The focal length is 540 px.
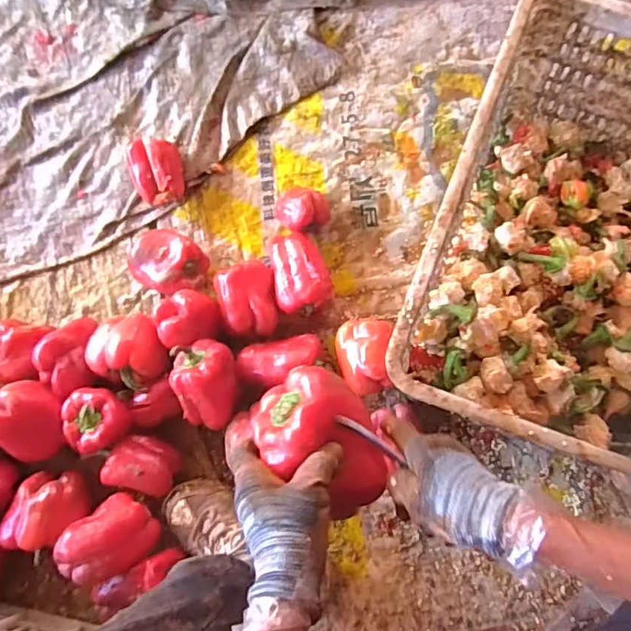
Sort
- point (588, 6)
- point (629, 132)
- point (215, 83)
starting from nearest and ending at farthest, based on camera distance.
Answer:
point (588, 6) < point (629, 132) < point (215, 83)

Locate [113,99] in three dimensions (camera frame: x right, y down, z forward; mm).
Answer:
(-328, -373, 1017)

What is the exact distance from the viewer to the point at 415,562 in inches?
30.61

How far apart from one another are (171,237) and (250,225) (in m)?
0.123

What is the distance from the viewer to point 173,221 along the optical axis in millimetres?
946

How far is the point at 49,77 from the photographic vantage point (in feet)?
3.434

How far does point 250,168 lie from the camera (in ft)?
3.086

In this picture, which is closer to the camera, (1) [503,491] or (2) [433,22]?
(1) [503,491]

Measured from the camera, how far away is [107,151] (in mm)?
997

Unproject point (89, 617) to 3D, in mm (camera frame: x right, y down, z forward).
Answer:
(-299, 421, 846)

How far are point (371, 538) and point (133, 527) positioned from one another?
1.051 feet

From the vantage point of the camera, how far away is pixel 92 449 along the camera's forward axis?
827mm

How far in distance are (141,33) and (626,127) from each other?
2.755 feet

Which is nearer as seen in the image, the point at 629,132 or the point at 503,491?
the point at 503,491

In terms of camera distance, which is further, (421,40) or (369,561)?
(421,40)

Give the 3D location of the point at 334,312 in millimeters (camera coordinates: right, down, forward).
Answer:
(41, -6, 871)

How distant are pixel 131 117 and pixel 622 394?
90.4 centimetres

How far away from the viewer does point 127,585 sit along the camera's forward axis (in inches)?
31.79

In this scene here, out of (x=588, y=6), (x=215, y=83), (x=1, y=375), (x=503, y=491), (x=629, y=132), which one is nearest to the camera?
(x=503, y=491)

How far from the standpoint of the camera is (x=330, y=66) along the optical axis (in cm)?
94.5

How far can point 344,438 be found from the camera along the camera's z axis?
45.6 centimetres

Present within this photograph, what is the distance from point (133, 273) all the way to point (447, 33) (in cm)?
66.7

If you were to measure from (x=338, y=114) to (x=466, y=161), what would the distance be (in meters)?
0.417
